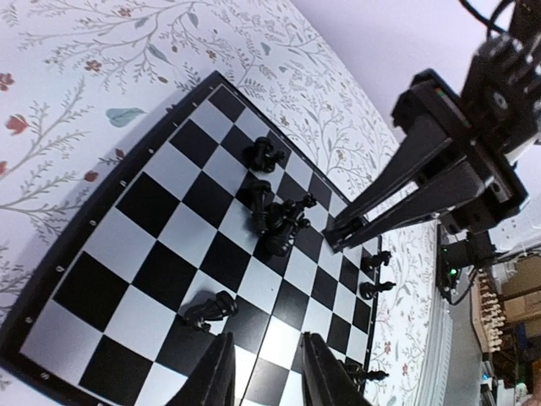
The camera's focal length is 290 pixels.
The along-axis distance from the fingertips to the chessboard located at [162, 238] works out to 2.9 inches.
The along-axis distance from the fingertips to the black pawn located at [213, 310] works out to 2.0 inches.
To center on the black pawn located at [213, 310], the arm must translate left.
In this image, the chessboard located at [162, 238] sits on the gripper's left.
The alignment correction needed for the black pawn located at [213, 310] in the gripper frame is 1.3 inches left and 1.5 inches down.
